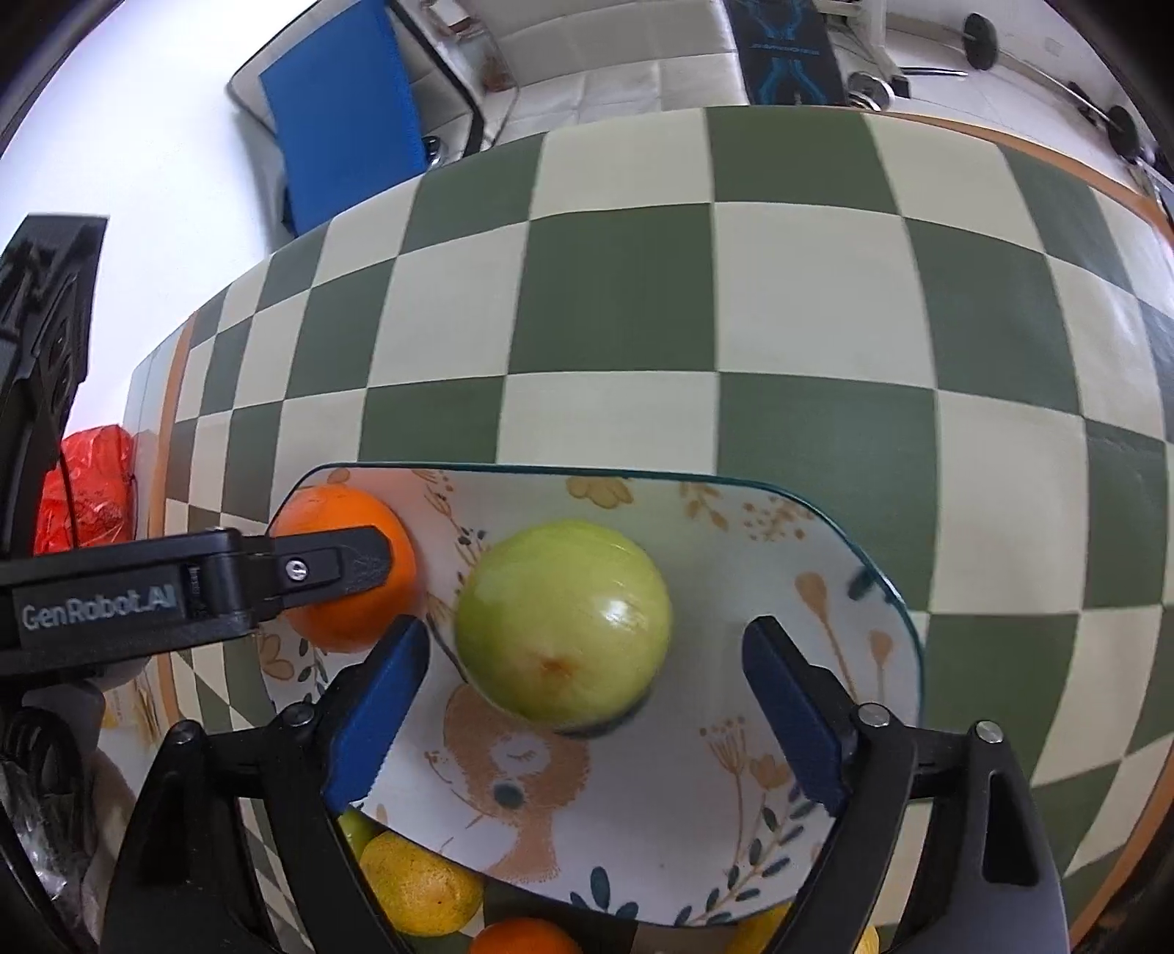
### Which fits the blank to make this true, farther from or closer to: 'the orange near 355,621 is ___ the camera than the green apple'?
farther from

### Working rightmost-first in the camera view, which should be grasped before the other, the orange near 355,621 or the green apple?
the green apple

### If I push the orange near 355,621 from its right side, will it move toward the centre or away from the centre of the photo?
away from the centre

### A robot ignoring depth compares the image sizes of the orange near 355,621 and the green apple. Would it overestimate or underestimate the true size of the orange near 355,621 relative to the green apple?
underestimate

